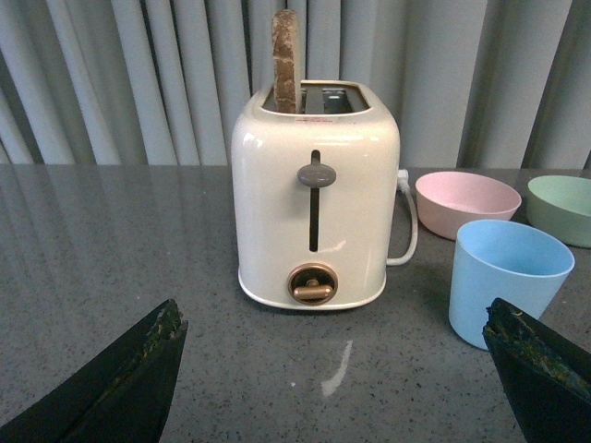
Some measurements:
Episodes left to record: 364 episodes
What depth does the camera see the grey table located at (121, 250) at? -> 16.1 inches
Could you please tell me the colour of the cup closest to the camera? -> Light blue
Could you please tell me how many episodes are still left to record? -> 364 episodes
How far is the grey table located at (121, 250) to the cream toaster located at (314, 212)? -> 10.2 inches
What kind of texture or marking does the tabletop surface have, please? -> Fine speckles
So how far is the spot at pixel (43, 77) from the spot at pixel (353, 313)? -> 24.0 inches
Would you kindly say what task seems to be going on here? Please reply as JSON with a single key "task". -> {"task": "putting bread in a toaster or taking it out"}
